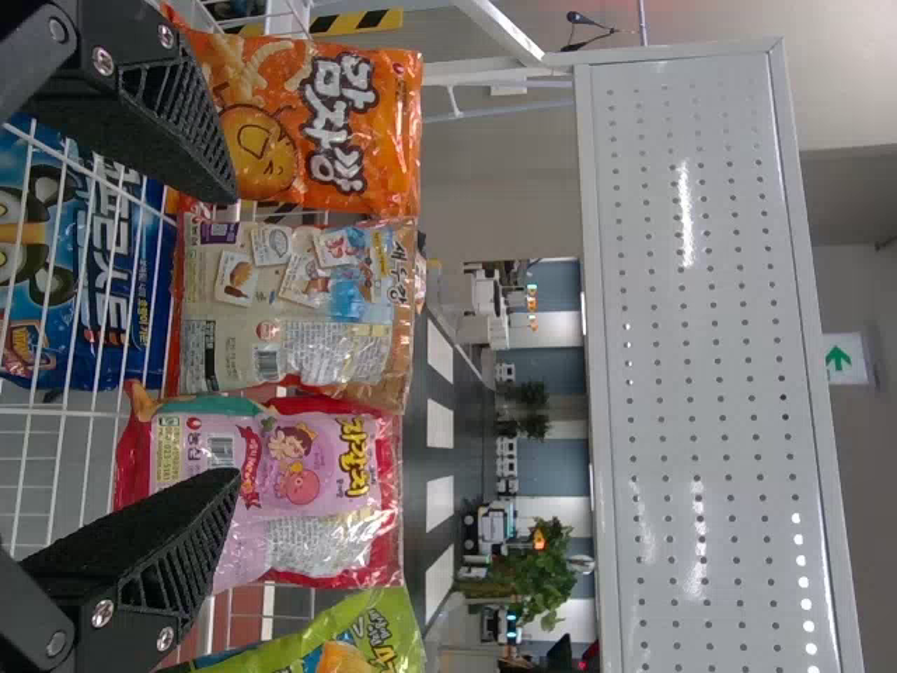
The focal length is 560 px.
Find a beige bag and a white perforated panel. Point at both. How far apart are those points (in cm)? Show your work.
Beige bag: pixel (297, 302), depth ≈ 43.4 cm
White perforated panel: pixel (701, 351), depth ≈ 46.5 cm
Offset in the image plane ≈ 33.4 cm
Depth offset = 46.5 - 43.4 = 3.1 cm
Straight-line distance = sqrt(offset in the image plane^2 + depth offset^2) = sqrt(33.4^2 + 3.1^2) = 33.5 cm
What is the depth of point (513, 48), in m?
0.506
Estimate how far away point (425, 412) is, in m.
6.106
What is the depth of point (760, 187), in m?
0.485
